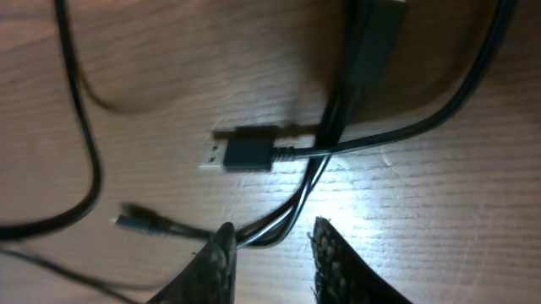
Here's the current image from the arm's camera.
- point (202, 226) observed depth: 16 cm
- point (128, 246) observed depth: 18 cm
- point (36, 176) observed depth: 18 cm
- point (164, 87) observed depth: 13 cm
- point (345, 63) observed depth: 10 cm
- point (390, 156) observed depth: 11 cm
